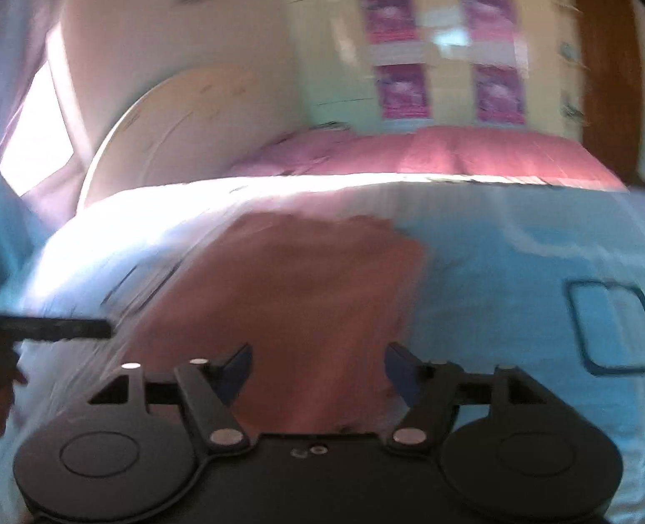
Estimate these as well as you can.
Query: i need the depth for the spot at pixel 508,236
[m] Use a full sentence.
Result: Relative to the camera, the spot at pixel 508,236 sits at a depth of 0.31m.
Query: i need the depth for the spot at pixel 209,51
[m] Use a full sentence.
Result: Relative to the camera, the spot at pixel 209,51 sits at a depth of 1.32m.
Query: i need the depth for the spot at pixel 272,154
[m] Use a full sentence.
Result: Relative to the camera, the spot at pixel 272,154 sits at a depth of 1.64m.
